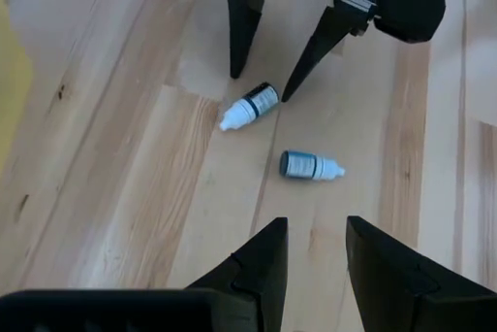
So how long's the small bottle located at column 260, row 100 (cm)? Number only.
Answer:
5.0
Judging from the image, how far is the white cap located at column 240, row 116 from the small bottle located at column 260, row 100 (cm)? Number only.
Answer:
1.9
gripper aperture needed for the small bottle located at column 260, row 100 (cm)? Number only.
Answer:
1.7
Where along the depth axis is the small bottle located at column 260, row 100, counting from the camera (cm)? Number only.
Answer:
23.4
